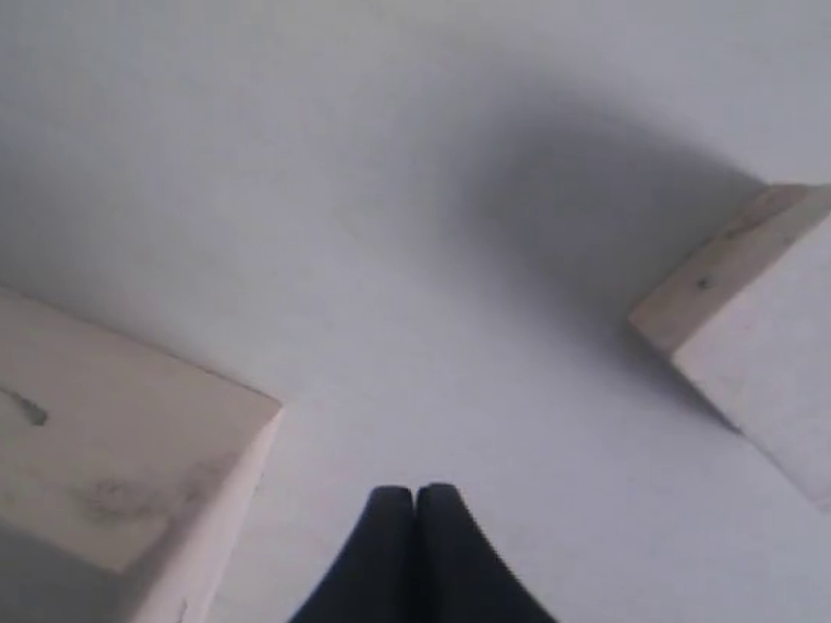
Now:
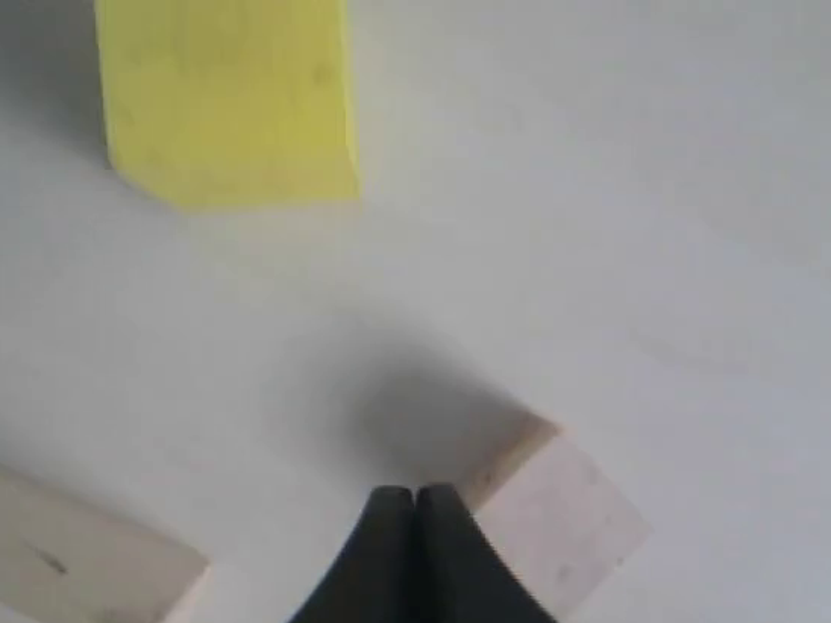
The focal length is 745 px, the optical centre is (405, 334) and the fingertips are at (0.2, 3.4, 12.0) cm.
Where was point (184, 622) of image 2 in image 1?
[251, 481]
